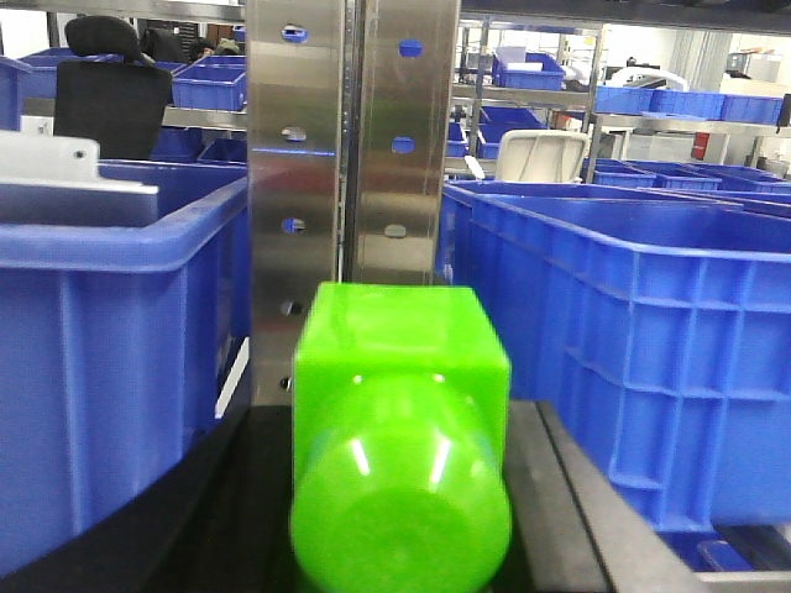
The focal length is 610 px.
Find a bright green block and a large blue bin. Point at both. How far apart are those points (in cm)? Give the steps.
Bright green block: pixel (402, 512), depth: about 7.6 cm
Large blue bin: pixel (640, 315), depth: about 32.7 cm
Offset across the image: about 13.6 cm
Depth offset = 32.7 - 7.6 = 25.1 cm
Total distance = sqrt(offset across the image^2 + depth offset^2) = sqrt(13.6^2 + 25.1^2) = 28.5 cm
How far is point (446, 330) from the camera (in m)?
0.099
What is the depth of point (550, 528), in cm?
7.9
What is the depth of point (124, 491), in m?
0.276
